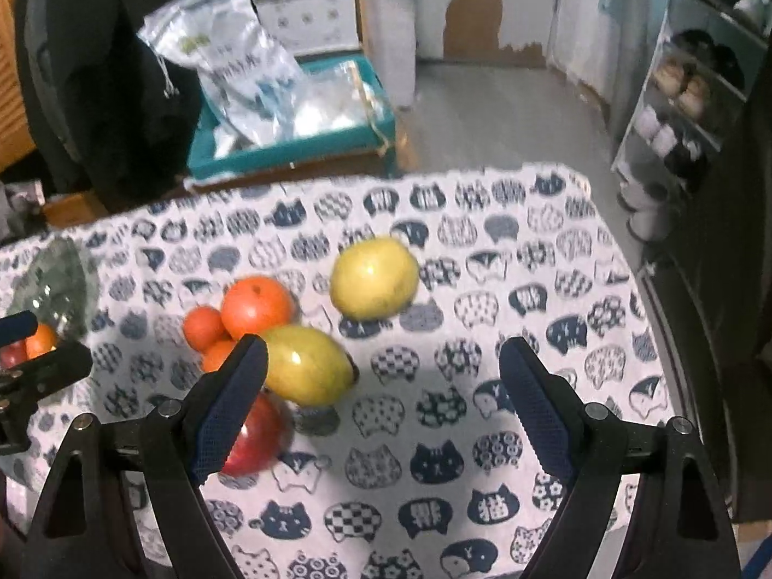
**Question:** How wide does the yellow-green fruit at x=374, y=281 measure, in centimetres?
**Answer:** 7.4 centimetres

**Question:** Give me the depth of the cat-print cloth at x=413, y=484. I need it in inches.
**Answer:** 8.3 inches

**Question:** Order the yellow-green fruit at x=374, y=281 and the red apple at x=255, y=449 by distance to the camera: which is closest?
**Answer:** the red apple

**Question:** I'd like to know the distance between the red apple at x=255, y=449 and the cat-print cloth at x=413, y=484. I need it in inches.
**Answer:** 4.7 inches

